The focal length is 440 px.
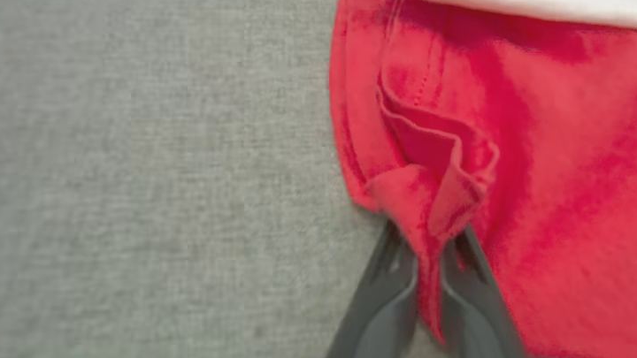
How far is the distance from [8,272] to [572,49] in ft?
0.490

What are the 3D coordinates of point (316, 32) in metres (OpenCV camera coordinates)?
(0.000, -0.049, 0.149)

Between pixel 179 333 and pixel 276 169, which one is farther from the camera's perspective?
pixel 276 169

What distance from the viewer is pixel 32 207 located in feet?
0.367

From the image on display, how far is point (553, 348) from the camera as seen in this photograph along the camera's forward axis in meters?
0.074

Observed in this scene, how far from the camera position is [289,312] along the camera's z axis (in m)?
0.091

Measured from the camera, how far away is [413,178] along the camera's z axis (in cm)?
9.7

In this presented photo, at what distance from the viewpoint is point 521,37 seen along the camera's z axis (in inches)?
4.86

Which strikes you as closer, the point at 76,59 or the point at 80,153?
the point at 80,153

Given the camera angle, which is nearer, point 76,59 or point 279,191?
point 279,191

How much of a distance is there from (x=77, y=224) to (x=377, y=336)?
7.5cm

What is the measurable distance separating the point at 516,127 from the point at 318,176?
52 mm

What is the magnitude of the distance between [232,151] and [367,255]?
0.045 metres

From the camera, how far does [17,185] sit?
0.116 meters

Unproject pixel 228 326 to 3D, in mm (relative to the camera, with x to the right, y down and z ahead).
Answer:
(-17, 29, 90)

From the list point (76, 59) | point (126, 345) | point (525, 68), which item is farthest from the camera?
point (76, 59)

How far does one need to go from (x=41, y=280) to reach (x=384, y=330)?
0.241 ft

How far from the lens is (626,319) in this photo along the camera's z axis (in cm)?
7.5

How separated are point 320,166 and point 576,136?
0.064m

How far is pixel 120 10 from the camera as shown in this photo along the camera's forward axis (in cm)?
16.1

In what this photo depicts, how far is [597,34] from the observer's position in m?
0.116

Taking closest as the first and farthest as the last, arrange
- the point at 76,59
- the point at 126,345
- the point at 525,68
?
the point at 126,345, the point at 525,68, the point at 76,59

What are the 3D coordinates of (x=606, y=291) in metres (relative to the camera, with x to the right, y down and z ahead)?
(0.059, 0.023, 0.079)
